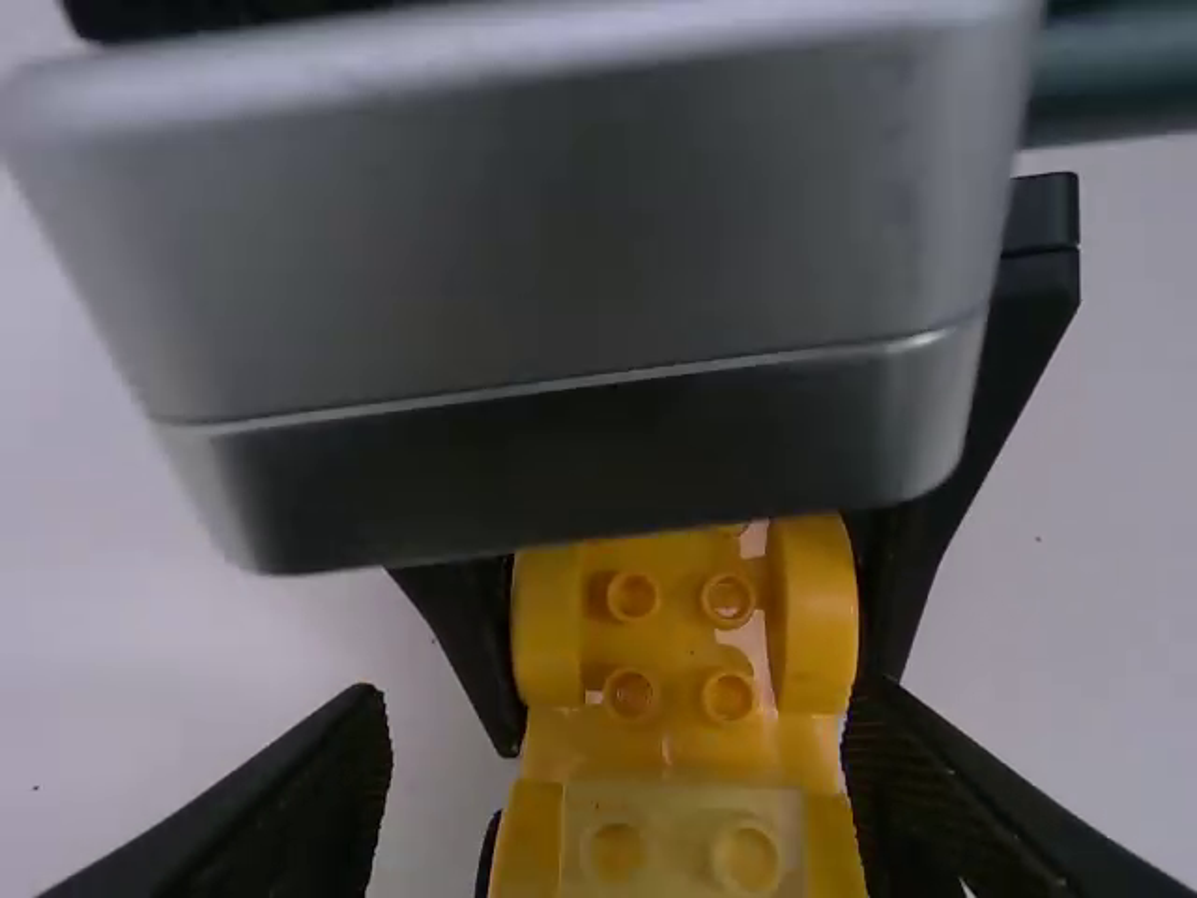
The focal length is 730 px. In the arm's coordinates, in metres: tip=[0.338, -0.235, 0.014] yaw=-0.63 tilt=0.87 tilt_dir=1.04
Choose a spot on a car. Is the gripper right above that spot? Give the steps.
Car: at (676, 741)
Where the gripper would land: (633, 730)
Error right in the image ≈ 0.006 m
Error up in the image ≈ -0.002 m
Image right, in the arm's axes = (cos(yaw), sin(yaw)) = (cos(-0.63), sin(-0.63)) = (0.808, -0.589)
Image up, in the arm's axes = (-sin(yaw), cos(yaw)) = (0.589, 0.808)
Move = error right * image right + error up * image up = 0.006 * (0.808, -0.589) + (-0.002) * (0.589, 0.808) = (0.004, -0.005) m
New position = tip + move = (0.338, -0.235) + (0.004, -0.005) = (0.342, -0.240) m
Distance to move = sqrt(0.004^2 + (-0.005)^2) = 0.006 m
Lined up (within 0.02 m)? 0.006 < 0.02, so yes
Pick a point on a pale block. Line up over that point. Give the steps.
Pale block: at (683, 842)
Where the gripper would land: (633, 730)
Error right in the image ≈ 0.008 m
Error up in the image ≈ -0.016 m
Image right, in the arm's axes = (cos(yaw), sin(yaw)) = (cos(-0.63), sin(-0.63)) = (0.808, -0.589)
Image up, in the arm's axes = (-sin(yaw), cos(yaw)) = (0.589, 0.808)
Move = error right * image right + error up * image up = 0.008 * (0.808, -0.589) + (-0.016) * (0.589, 0.808) = (-0.003, -0.018) m
New position = tip + move = (0.338, -0.235) + (-0.003, -0.018) = (0.335, -0.253) m
Distance to move = sqrt((-0.003)^2 + (-0.018)^2) = 0.018 m
Lined up before moving (within 0.02 m)? 0.018 < 0.02, so yes
